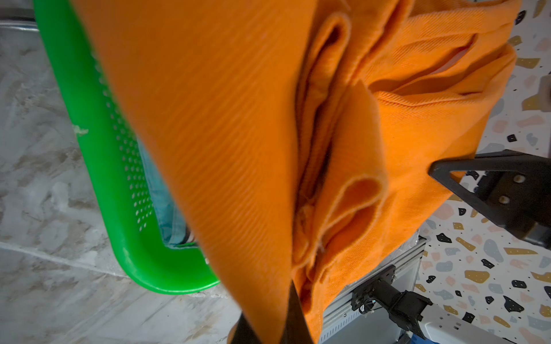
[INFO] measured distance the surface at 220,299 to the surface at 186,305: 5.5 cm
[INFO] the surface at 220,299 or the surface at 394,137 farther away: The surface at 220,299
[INFO] the surface at 90,233 vs the surface at 446,83 farther: The surface at 90,233
[INFO] farther target (the surface at 103,121, the surface at 186,305): The surface at 186,305
[INFO] the surface at 455,305 depth from viewpoint: 68.3 cm
